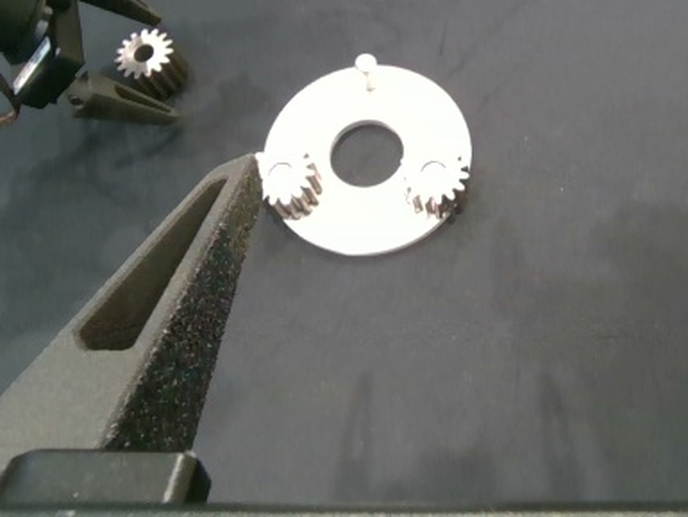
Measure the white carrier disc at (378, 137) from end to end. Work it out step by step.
True size ~ 13.7 cm
Opposite edges: (323, 248), (411, 72)
Apparent size = sqrt((411 - 323)**2 + (248 - 72)**2) = 197 px
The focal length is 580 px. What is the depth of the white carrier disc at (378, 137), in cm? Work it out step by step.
Distance from the camera = focal length * true size / apparent size = 580 * 13.7 / 197 = 40.3 cm
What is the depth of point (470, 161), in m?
0.385
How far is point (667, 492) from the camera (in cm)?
30.3
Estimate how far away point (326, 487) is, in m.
0.314
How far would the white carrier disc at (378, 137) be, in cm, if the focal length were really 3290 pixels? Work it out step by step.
Distance from the camera = focal length * true size / apparent size = 3290 * 13.7 / 197 = 228.8 cm
